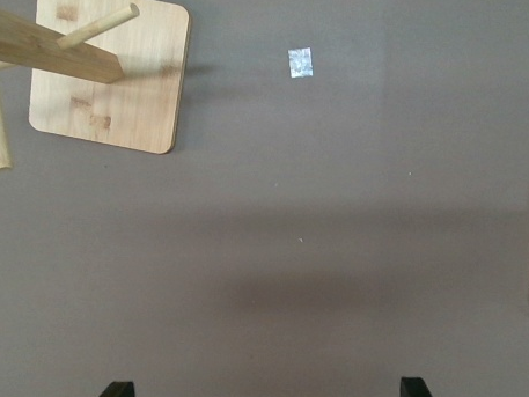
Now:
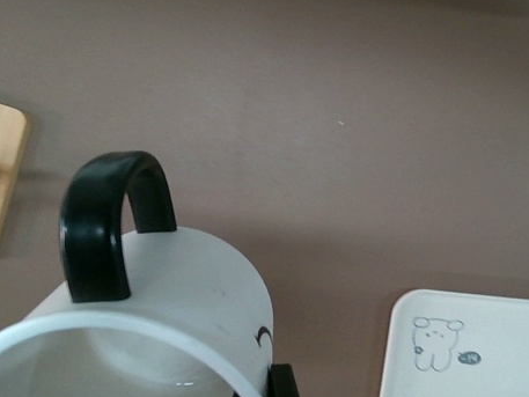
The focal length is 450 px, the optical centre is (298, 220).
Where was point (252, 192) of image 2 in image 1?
[403, 61]
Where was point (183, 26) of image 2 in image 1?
out of view
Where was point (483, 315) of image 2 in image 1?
out of view
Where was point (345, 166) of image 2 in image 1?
[493, 23]
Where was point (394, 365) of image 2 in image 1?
out of view
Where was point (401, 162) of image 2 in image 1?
out of view
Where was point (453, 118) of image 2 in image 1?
out of view
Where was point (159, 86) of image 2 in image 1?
out of view
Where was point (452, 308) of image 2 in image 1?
out of view
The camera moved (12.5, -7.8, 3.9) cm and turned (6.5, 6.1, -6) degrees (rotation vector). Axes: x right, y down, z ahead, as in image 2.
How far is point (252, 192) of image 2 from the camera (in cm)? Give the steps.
Same point in image 1: (403, 61)
Lens distortion: small
With the camera's turn undone = (403, 61) rotated by (-6.5, -6.1, 6) degrees = (364, 128)
Shift in x = 364 - 252 = 112 px
Pixels from centre = 364 - 298 = 66 px
Depth = (focal length * move right - pixels from centre * move ahead) / shift = (450 * 12.5 - 66 * 3.9) / 112 = (5625 - 257.4) / 112 = 5367.6 / 112 = 47.9 cm
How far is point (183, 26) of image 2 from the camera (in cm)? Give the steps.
Same point in image 1: out of view, so can't triangulate
Estimated depth ≈ 45.7 cm
